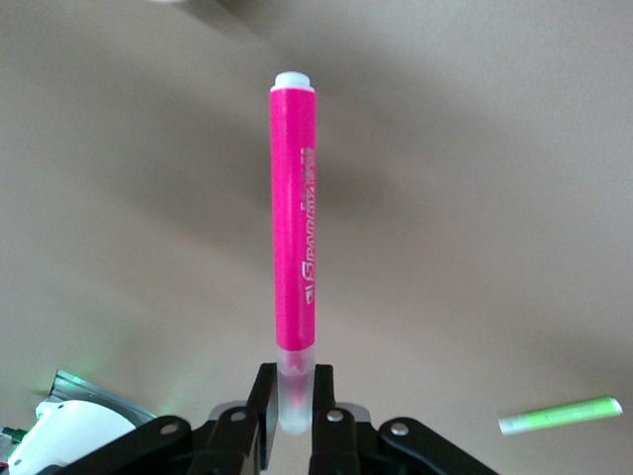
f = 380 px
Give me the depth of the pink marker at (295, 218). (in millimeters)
approximately 121 mm

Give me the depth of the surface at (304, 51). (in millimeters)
approximately 284 mm

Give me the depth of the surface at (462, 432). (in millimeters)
approximately 503 mm

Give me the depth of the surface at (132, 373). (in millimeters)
approximately 539 mm

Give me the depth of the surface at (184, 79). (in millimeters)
approximately 307 mm

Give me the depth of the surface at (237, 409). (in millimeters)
approximately 120 mm

